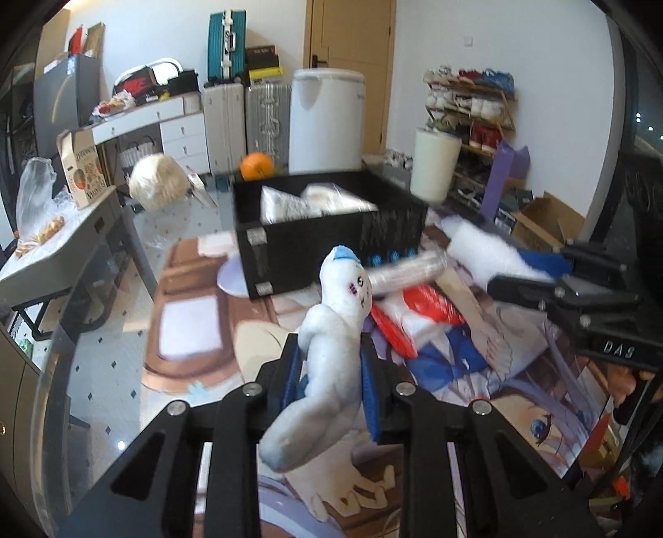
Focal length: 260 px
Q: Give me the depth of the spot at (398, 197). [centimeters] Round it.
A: Around 26cm.
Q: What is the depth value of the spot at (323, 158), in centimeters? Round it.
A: Around 42cm.
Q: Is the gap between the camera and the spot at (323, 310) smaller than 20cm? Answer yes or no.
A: Yes.
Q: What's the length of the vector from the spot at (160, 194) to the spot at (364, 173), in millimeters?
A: Around 339mm.
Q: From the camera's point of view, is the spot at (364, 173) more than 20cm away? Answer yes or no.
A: Yes.
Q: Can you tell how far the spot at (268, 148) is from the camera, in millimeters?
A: Around 1703mm.
